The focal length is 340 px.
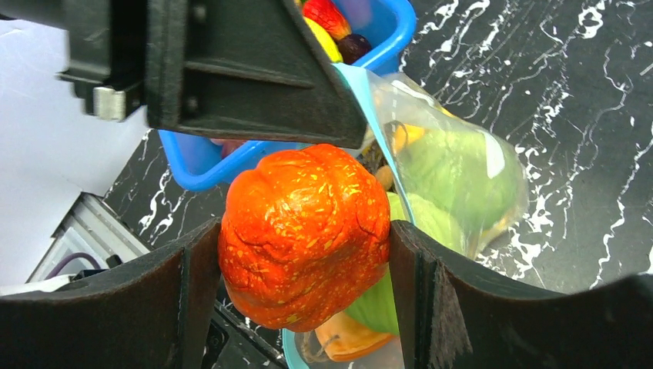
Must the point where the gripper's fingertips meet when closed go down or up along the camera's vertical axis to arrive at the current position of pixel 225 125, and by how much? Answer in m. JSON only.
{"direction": "up", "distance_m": 0.041}

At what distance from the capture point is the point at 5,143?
47.9 cm

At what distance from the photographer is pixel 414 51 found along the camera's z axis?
18.01 inches

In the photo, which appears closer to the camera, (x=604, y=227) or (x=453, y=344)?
(x=453, y=344)

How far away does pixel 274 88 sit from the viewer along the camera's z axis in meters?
0.128

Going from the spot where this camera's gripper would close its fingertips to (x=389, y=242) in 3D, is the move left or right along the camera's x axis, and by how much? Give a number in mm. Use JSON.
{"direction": "right", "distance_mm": 34}

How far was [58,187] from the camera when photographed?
56.2cm

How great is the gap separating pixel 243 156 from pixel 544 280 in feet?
1.072

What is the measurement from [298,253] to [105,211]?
59.5 cm

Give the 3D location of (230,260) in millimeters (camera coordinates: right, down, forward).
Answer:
(-35, 26, 120)

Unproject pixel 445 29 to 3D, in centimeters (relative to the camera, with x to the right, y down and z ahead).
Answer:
(16.1, -21.6, 45.1)

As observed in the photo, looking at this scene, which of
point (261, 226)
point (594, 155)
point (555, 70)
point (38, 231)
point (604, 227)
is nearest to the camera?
point (261, 226)

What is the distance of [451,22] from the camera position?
45.1 centimetres

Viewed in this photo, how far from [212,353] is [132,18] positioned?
1.403 ft

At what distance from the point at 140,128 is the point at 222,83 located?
578 millimetres

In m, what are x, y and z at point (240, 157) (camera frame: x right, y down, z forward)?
(-0.090, -0.032, 0.347)

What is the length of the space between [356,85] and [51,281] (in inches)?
14.84

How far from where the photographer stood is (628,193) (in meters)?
0.324

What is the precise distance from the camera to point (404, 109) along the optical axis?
0.163 meters

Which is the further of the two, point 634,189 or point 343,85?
point 634,189

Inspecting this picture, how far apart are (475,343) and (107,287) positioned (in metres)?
0.080

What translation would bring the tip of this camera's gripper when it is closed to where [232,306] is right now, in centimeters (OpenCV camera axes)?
(-11.4, 13.7, 28.4)

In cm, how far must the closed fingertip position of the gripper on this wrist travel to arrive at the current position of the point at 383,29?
32.3

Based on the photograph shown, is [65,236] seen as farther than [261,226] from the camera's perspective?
Yes

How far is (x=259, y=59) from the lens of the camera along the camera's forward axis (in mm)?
122

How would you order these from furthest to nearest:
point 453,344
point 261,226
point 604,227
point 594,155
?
point 594,155 → point 604,227 → point 261,226 → point 453,344

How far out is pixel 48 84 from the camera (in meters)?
0.489
